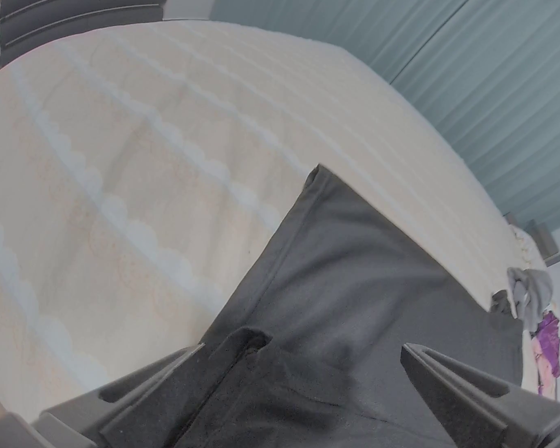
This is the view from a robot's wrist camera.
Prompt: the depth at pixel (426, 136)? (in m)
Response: About 0.63m.

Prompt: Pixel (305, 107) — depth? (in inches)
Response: It's roughly 12in from the lens.

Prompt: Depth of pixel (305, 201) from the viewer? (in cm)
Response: Close to 18cm.

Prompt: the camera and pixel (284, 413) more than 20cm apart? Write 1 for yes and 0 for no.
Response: 0

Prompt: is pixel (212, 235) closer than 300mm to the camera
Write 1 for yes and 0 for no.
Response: 1

